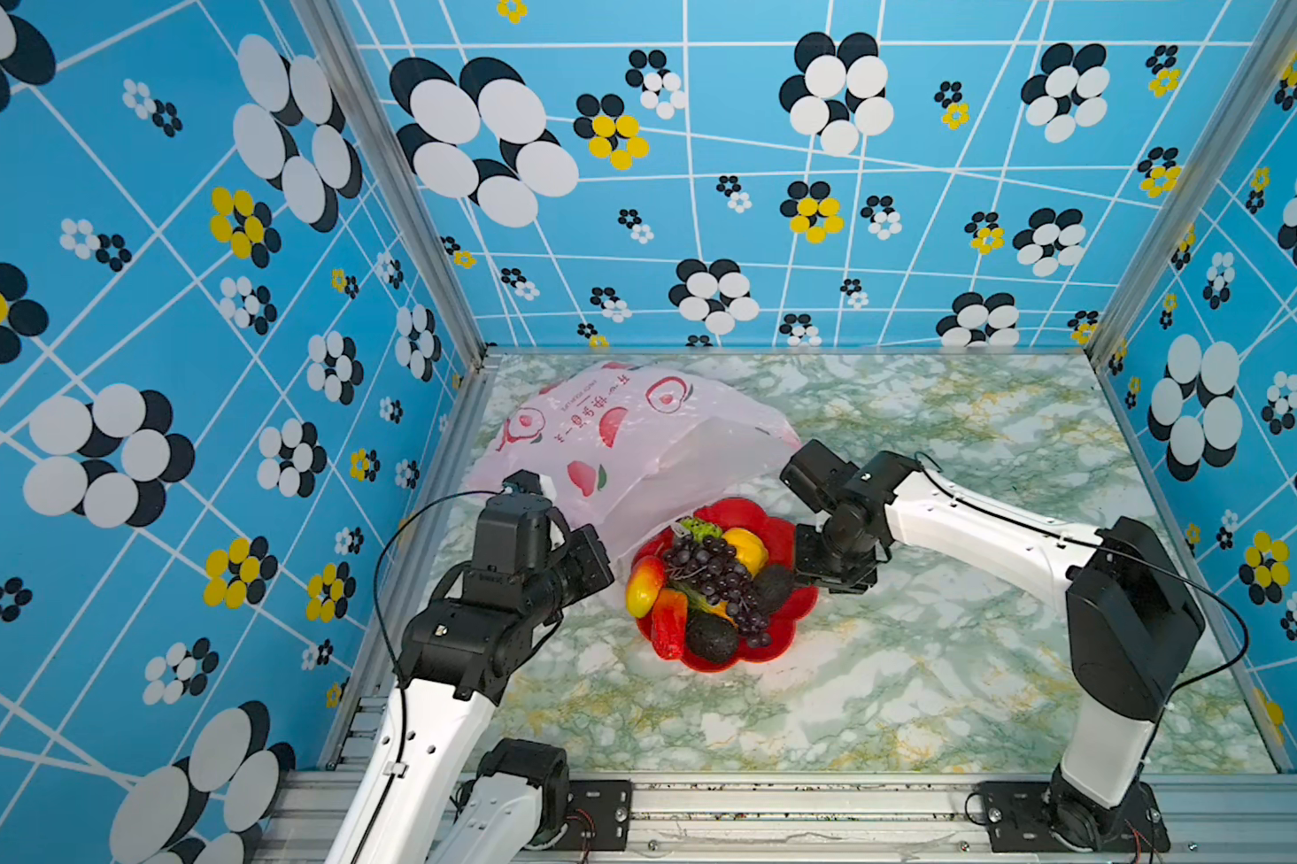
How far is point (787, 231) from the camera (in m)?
1.08
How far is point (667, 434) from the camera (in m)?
0.93
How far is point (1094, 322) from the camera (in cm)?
121.4
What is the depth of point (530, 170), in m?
0.98
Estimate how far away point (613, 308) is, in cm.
120.8
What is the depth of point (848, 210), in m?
1.05
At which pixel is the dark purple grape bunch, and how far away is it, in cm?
(708, 563), 84.9 cm
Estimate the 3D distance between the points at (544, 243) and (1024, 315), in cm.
86.7
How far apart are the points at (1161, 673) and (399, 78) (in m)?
1.08
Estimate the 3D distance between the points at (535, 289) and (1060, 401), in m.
0.95
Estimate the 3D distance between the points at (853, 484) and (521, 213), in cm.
72.7
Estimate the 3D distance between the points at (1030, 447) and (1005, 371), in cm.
16.9
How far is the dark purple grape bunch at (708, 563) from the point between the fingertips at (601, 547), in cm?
15.1
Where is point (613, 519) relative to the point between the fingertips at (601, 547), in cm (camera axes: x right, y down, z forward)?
-0.8, -1.6, 10.4
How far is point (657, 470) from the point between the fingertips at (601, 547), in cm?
15.6
